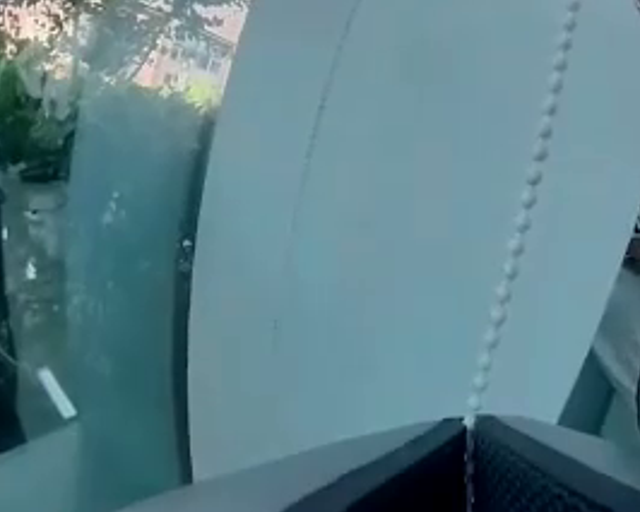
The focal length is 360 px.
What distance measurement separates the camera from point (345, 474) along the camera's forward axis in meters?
0.075

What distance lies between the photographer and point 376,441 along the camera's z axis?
0.297 feet

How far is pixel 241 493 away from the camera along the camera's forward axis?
7.2 cm

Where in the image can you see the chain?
[540,159]

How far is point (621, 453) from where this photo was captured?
56 mm

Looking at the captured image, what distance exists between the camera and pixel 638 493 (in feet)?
0.140
